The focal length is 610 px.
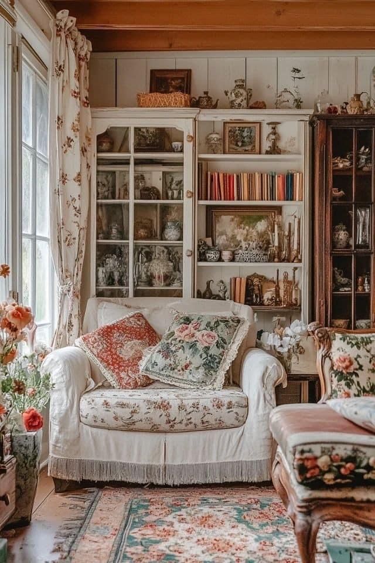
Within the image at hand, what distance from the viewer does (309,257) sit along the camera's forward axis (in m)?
4.22

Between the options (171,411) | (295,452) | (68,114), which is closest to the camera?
(295,452)

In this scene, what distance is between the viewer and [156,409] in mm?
3045

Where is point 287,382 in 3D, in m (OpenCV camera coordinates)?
(0.60, 0.60, 3.62)

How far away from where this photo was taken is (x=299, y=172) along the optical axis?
4.31m

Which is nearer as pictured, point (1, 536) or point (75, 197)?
point (1, 536)

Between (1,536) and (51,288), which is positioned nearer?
(1,536)

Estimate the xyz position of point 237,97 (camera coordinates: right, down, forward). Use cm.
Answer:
(35, -130, 432)

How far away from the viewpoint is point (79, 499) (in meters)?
2.98

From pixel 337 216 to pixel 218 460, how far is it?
75.5 inches

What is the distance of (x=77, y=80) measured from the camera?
3.88m

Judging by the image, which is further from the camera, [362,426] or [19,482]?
[19,482]

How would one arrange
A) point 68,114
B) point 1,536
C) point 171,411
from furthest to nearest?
point 68,114, point 171,411, point 1,536

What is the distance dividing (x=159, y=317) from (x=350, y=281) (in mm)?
1335

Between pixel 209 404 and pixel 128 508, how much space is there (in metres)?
0.63

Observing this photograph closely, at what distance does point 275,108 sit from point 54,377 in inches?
99.8

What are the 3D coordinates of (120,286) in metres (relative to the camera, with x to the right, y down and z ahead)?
(-0.46, 0.03, 4.20)

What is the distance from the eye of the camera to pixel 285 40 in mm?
4289

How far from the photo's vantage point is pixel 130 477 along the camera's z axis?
310 cm

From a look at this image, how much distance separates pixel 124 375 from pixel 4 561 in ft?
5.26

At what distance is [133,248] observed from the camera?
420 centimetres

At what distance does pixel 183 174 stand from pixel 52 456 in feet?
6.80

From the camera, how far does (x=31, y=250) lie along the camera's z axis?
357 centimetres
